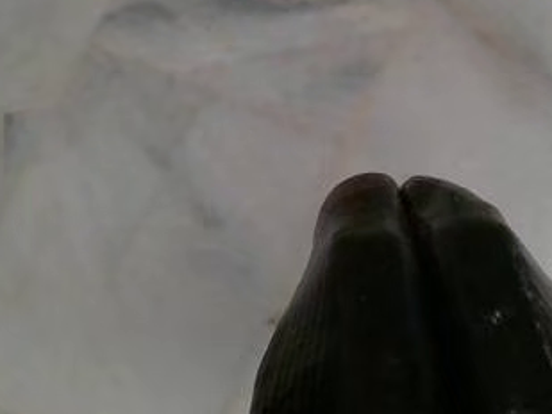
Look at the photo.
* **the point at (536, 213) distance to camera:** 65.4 cm
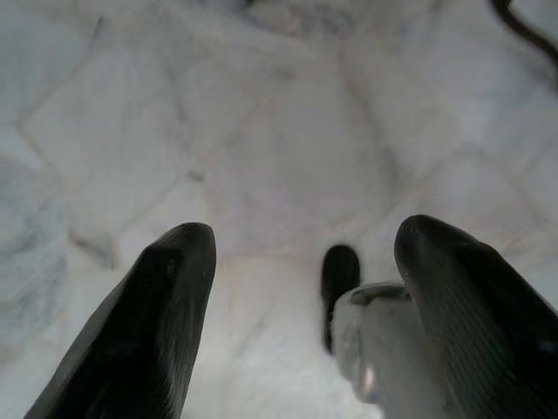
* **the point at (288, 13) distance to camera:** 69.1 cm
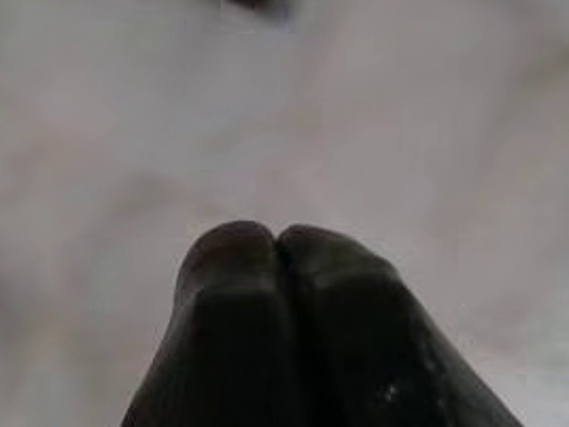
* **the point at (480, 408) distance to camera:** 6.8 cm
